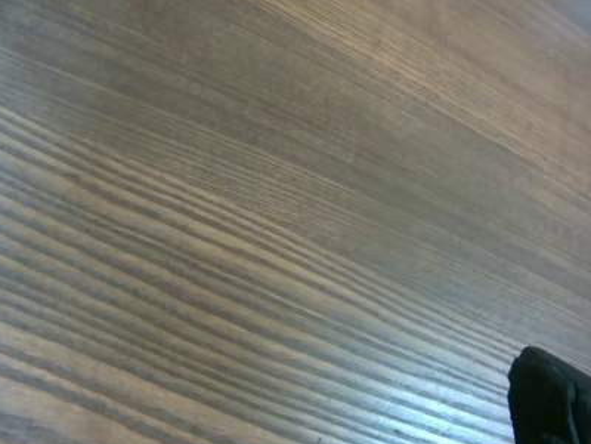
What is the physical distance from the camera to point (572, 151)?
0.37m

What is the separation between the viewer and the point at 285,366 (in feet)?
0.78

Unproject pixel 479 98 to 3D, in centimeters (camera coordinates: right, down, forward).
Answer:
(12.7, -8.6, 34.0)

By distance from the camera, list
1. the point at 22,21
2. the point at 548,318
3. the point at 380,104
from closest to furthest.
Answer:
the point at 22,21 → the point at 380,104 → the point at 548,318

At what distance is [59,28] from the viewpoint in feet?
0.72

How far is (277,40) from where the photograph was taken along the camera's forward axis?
0.27 m

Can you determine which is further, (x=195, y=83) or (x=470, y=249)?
(x=470, y=249)

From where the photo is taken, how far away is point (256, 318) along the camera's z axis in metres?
0.23

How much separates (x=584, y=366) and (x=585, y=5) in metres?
0.31

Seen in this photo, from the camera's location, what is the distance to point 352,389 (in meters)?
0.25

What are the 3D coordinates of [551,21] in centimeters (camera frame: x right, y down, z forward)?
(20.8, -16.3, 39.9)

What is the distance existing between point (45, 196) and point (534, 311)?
294 millimetres

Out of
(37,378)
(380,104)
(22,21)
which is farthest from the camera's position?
(380,104)

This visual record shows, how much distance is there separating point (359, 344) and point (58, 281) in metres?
0.15

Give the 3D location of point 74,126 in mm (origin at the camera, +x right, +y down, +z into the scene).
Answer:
(-102, -44, 213)

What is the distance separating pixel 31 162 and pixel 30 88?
3.5 cm

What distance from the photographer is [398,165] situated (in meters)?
0.29

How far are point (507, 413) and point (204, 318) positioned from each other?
0.19 m

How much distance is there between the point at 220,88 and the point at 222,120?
0.061 feet

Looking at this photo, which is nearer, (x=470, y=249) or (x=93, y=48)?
(x=93, y=48)

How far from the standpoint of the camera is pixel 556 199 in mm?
352

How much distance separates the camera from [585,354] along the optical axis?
1.085 feet
